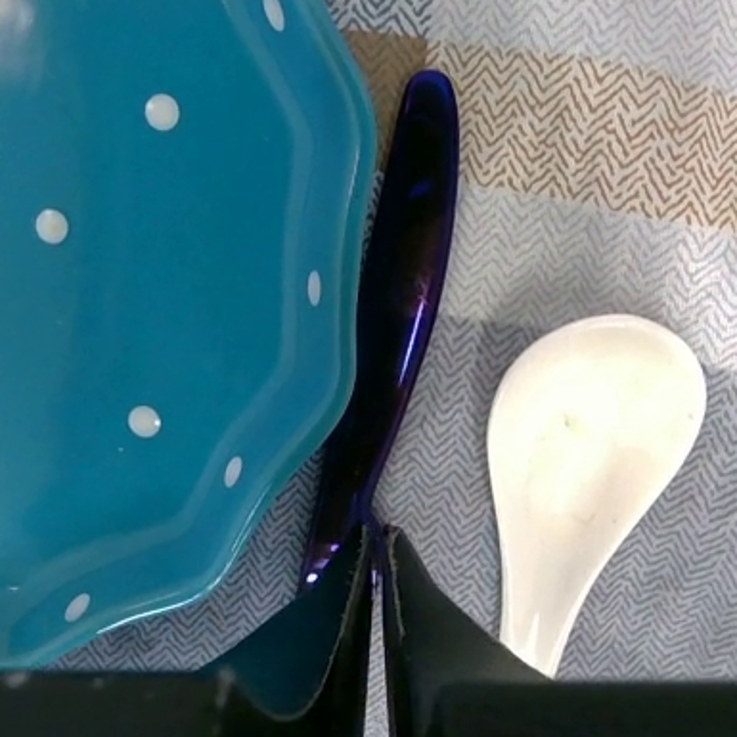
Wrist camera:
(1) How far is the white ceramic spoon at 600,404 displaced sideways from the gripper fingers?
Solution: For the white ceramic spoon at 600,404: 1.8 in right.
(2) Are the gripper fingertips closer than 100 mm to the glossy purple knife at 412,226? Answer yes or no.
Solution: yes
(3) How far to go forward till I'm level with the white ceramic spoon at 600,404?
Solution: 0.9 in forward.
